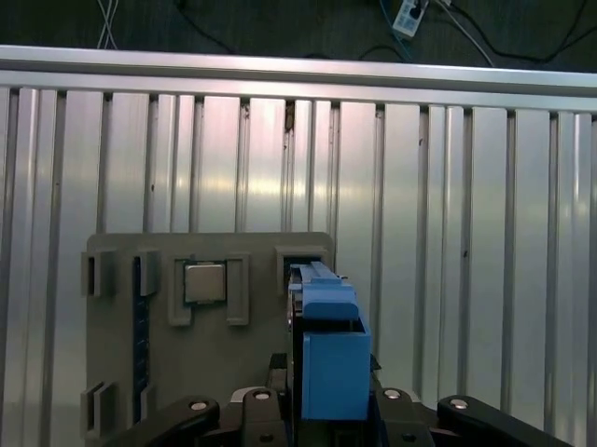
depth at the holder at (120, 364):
307 mm
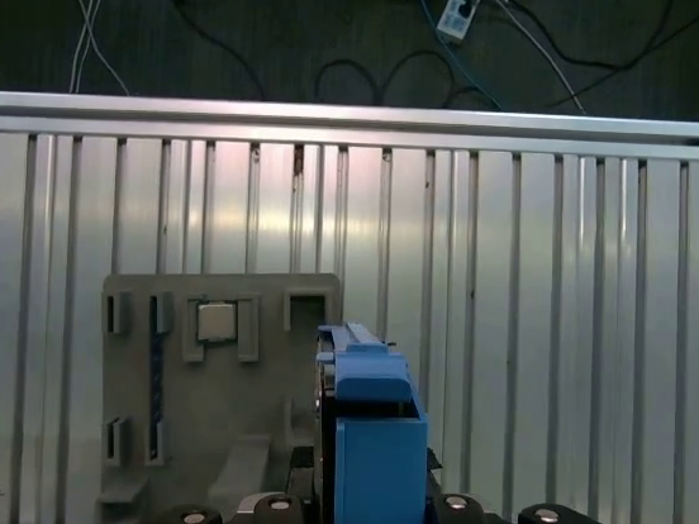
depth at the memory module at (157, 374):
420 mm
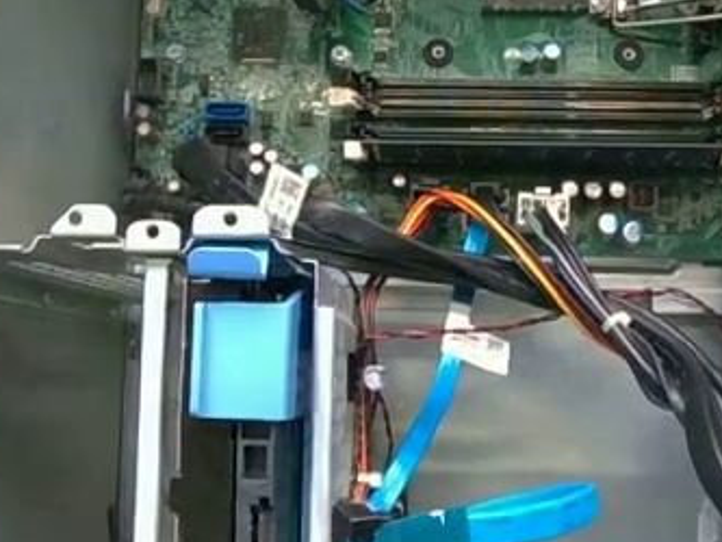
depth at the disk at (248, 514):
194 mm
